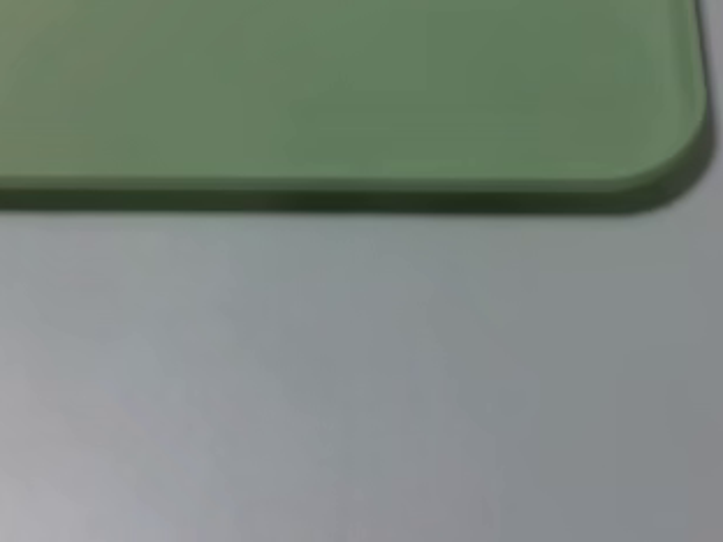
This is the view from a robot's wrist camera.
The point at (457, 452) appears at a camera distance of 36.8 cm.
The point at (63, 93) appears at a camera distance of 42.8 cm.
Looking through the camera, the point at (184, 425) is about 37.7 cm away.
